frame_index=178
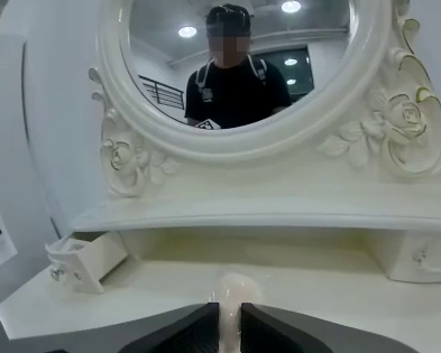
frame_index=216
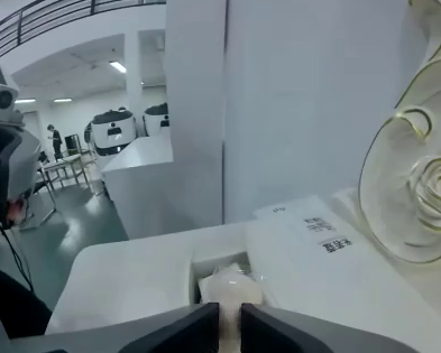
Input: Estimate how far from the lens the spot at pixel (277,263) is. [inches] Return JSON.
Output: {"estimate_in": 5.1}
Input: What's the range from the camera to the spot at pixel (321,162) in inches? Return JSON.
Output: {"estimate_in": 10.3}
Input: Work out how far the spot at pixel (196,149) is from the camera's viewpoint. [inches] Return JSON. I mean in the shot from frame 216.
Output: {"estimate_in": 31.2}
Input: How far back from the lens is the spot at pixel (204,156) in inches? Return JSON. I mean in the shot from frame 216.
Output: {"estimate_in": 31.7}
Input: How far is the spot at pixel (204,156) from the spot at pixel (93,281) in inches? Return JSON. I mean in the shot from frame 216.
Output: {"estimate_in": 26.1}
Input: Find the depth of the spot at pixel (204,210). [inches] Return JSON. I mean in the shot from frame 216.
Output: {"estimate_in": 35.4}
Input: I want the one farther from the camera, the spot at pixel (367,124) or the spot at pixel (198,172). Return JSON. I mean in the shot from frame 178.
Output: {"estimate": "spot at pixel (198,172)"}
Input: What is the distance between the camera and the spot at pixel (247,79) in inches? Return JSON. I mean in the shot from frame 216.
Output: {"estimate_in": 20.7}
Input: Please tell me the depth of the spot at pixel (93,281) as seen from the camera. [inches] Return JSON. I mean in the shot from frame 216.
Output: {"estimate_in": 8.2}
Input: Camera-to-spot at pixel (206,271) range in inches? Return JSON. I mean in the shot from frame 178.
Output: {"estimate_in": 8.6}
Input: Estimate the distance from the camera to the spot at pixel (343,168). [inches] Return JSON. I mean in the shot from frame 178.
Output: {"estimate_in": 8.5}
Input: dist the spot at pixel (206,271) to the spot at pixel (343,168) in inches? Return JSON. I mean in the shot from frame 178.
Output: {"estimate_in": 10.0}
